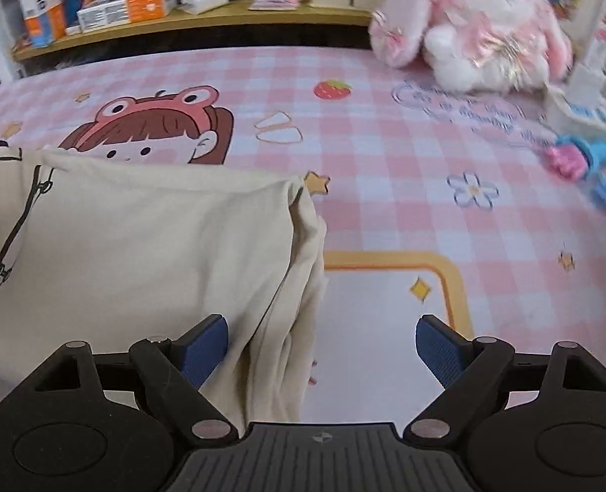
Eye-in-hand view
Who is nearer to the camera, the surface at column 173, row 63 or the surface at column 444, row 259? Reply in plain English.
The surface at column 444, row 259 sits closer.
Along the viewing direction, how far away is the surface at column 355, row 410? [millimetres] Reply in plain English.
Its depth is about 179 millimetres.
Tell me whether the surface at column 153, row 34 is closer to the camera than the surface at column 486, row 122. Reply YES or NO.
NO
